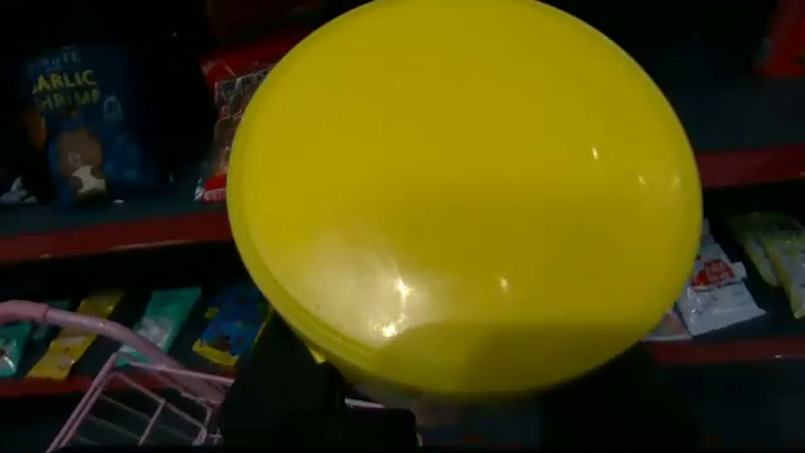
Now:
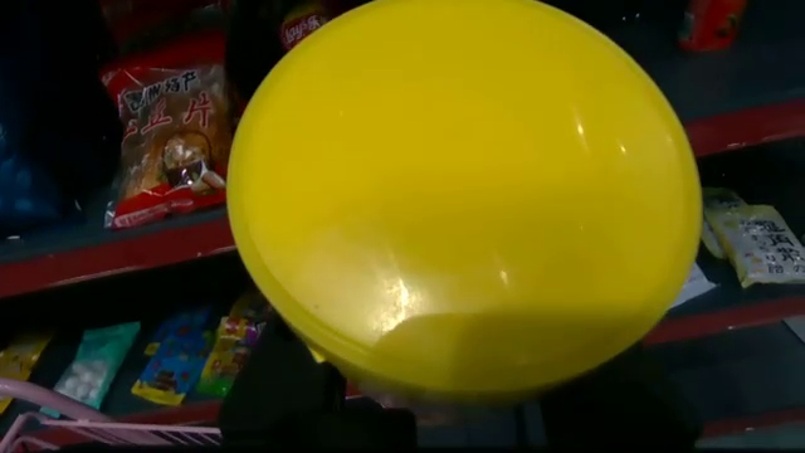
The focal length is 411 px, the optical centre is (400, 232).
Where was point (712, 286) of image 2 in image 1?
[761, 312]
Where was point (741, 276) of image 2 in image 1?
[794, 305]
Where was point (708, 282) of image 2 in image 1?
[758, 308]
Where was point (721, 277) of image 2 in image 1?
[772, 304]
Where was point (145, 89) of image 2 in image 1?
[238, 80]
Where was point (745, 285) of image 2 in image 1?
[798, 315]
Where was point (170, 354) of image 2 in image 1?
[227, 319]
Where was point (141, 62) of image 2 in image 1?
[236, 54]
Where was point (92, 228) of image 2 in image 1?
[184, 199]
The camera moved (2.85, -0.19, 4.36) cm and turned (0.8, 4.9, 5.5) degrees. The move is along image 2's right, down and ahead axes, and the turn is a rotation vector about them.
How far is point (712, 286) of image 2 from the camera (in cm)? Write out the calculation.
In image 1: (761, 312)
Lens distortion: small
Corrected for the turn = (761, 312) rotated by (-0.8, -4.9, -5.5) degrees = (709, 281)
Parallax in y = 281 − 286 = -5 px, too small to triangulate
Estimated depth ≈ 74.0 cm
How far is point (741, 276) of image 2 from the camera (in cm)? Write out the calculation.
In image 1: (794, 305)
Lens distortion: small
Corrected for the turn = (794, 305) rotated by (-0.8, -4.9, -5.5) degrees = (737, 272)
Parallax in x = 737 − 741 = -4 px, too small to triangulate
Estimated depth ≈ 73.5 cm
